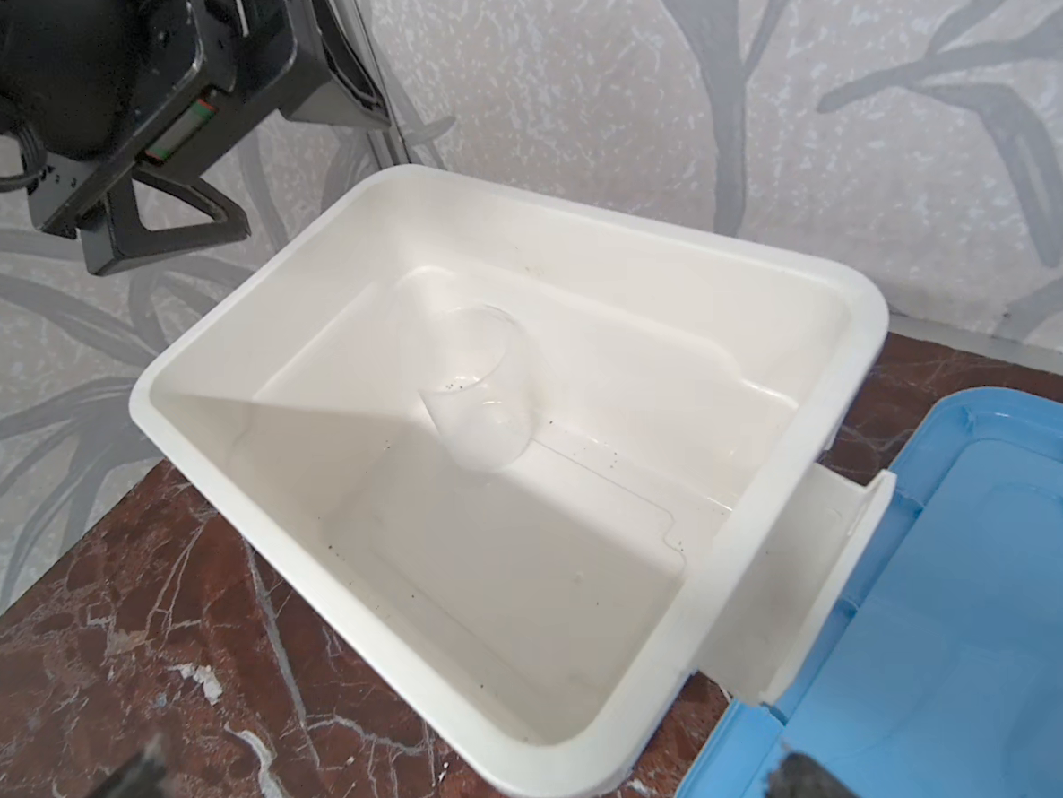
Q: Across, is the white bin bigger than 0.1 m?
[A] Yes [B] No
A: A
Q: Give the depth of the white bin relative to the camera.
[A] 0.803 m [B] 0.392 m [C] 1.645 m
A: B
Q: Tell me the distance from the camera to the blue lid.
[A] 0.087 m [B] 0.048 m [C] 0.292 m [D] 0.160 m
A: C
